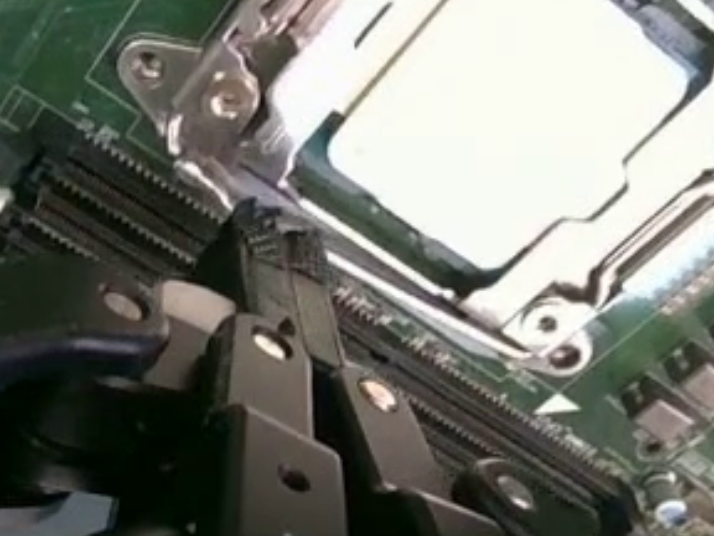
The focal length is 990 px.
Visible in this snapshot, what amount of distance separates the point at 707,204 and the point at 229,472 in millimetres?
112

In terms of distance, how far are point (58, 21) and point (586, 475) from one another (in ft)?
0.436

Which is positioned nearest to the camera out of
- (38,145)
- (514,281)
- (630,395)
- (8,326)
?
(8,326)

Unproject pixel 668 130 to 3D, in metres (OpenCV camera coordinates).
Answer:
(0.047, -0.021, 0.162)

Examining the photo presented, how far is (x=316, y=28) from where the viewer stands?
14.8cm

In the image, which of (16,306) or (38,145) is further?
(38,145)

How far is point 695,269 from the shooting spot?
18.3 centimetres

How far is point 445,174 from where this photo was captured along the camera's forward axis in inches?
6.33

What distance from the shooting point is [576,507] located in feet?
0.684

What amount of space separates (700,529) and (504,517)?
123mm

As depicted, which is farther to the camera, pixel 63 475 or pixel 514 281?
pixel 514 281

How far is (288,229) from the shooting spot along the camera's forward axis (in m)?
0.159

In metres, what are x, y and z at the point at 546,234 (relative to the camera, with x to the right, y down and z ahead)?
(0.030, -0.005, 0.170)

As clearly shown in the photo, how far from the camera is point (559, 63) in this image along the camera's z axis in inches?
6.00

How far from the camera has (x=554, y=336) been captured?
18.2 centimetres

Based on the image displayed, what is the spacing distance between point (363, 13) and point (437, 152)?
0.025 meters

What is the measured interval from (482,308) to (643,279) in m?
0.029

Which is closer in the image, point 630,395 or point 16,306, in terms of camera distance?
point 16,306

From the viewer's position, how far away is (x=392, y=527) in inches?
3.96

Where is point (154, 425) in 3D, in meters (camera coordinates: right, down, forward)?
(-0.023, 0.018, 0.109)

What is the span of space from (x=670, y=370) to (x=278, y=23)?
99mm

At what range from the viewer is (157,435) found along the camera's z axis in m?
0.109

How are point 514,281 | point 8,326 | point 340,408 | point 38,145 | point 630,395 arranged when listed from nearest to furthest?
point 8,326, point 340,408, point 38,145, point 514,281, point 630,395
